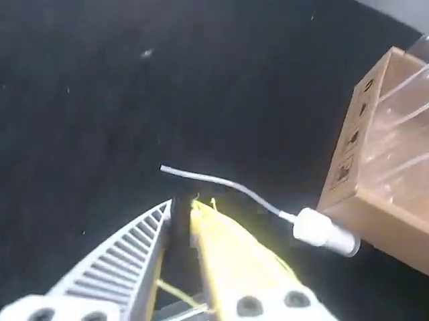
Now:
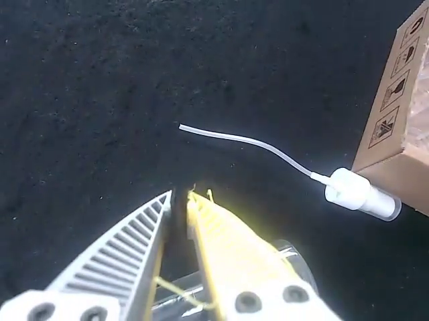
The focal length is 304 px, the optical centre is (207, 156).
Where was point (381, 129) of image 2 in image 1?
[340, 173]
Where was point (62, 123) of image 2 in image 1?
[50, 162]
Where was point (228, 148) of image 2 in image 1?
[204, 188]
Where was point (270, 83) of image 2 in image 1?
[243, 131]
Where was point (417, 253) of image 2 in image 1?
[377, 288]
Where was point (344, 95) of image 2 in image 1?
[309, 143]
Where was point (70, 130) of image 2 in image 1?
[57, 169]
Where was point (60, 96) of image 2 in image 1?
[51, 138]
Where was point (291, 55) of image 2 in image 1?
[262, 107]
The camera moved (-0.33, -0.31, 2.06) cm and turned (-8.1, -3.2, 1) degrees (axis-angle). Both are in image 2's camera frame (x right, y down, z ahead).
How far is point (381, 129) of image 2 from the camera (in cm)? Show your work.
In image 1: (340, 173)
Lens distortion: small
Without the rotation = (340, 173) rotated by (8.1, 3.2, -1) degrees = (361, 127)
Parallax in x = 361 − 381 = -20 px
Pixels from centre = 361 − 207 = 154 px
Depth = (focal length × move right − pixels from centre × move ahead) / parallax = (304 × (-0.33) − 154 × 2.06) / (-20) = (-100.32 − 317.24) / (-20) = -417.56 / (-20) = 20.9 cm
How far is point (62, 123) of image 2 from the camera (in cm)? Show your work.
In image 1: (50, 162)
Lens distortion: small
Without the rotation = (50, 162) rotated by (8.1, 3.2, -1) degrees = (70, 122)
Parallax in x = 70 − 62 = 8 px, too small to triangulate
Depth by eye ≈ 21.8 cm
